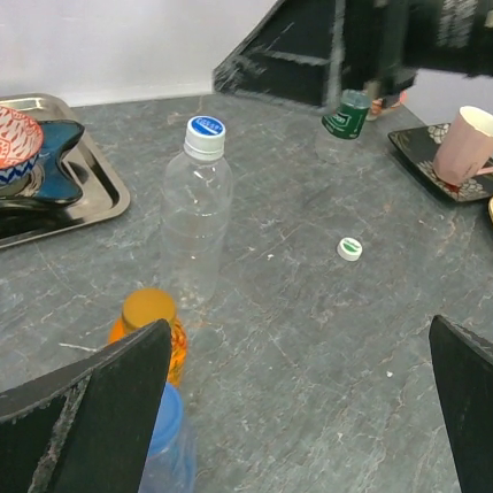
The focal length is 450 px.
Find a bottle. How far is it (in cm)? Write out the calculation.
Position in the image: (198, 186)
Edge pixels: (161, 208), (229, 217)
Size in pixels = sqrt((229 - 161)**2 + (217 - 208)**2) = 69 px
True size ~ 5.8 cm
Depth = focal length * true size / size in pixels = 450 * 5.8 / 69 = 37.8 cm
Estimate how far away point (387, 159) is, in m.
0.79
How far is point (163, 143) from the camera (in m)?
0.65
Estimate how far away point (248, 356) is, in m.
0.47
